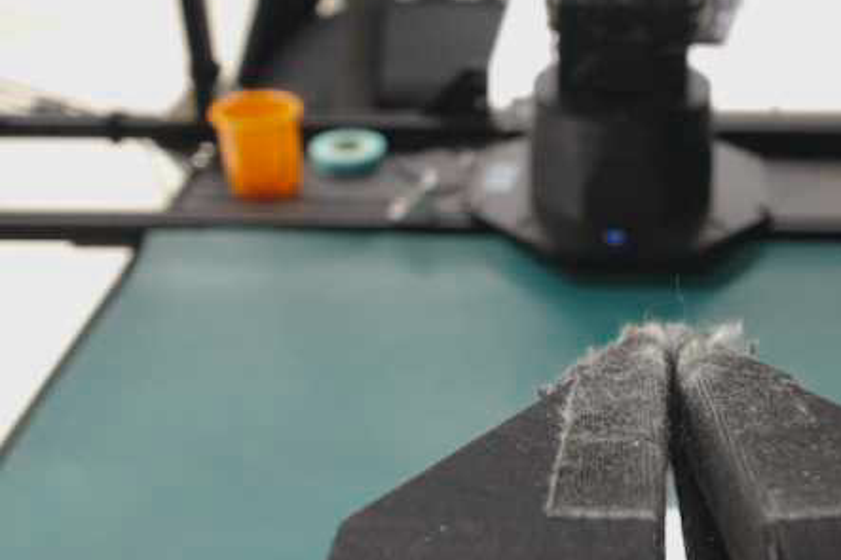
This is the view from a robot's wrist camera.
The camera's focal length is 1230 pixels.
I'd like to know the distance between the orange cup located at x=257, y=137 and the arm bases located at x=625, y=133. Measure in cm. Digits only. 25.4
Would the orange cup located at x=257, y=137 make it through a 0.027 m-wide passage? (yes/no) No.
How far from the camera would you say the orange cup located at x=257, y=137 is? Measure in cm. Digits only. 81.6
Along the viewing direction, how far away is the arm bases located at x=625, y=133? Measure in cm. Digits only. 74.0
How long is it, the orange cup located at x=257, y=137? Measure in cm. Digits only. 7.8
